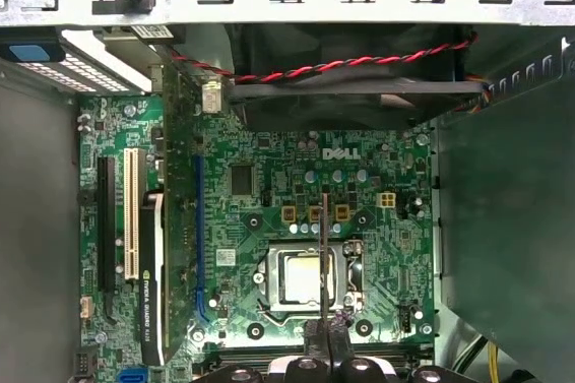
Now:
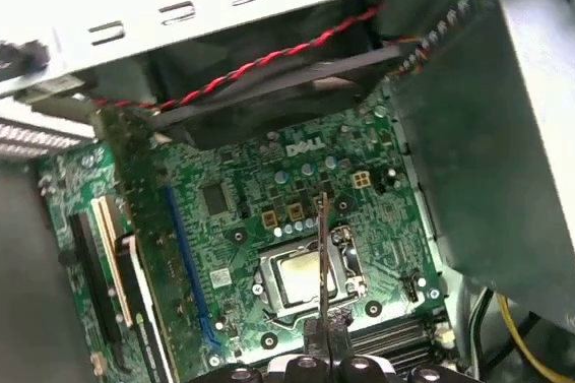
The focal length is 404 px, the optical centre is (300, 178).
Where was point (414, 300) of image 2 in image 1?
[407, 330]
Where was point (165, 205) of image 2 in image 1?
[193, 173]
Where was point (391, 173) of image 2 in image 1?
[417, 202]
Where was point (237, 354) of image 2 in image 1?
[221, 335]
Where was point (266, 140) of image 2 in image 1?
[306, 137]
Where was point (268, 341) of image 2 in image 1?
[254, 331]
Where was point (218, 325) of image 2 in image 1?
[212, 302]
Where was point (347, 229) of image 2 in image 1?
[360, 244]
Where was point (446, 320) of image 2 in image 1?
[431, 358]
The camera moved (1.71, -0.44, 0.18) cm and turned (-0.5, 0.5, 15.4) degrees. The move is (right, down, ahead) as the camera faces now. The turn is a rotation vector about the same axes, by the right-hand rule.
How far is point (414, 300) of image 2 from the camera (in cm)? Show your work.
Same point in image 1: (407, 330)
Lens distortion: small
Corrected for the turn = (407, 330) rotated by (0.5, -0.5, -15.4) degrees = (439, 292)
Parallax in x = 439 - 414 = 25 px
Pixels from centre = 439 - 300 = 139 px
Depth = (focal length * move right - pixels from centre * move ahead) / parallax = (404 * 1.71 - 139 * 0.18) / 25 = (690.84 - 25.02) / 25 = 665.82 / 25 = 26.6 cm
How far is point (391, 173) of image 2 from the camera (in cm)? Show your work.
Same point in image 1: (417, 202)
Lens distortion: small
Corrected for the turn = (417, 202) rotated by (0.5, -0.5, -15.4) degrees = (415, 167)
Parallax in x = 415 - 391 = 24 px
Pixels from centre = 415 - 300 = 115 px
Depth = (focal length * move right - pixels from centre * move ahead) / parallax = (404 * 1.71 - 115 * 0.18) / 24 = (690.84 - 20.7) / 24 = 670.14 / 24 = 27.9 cm
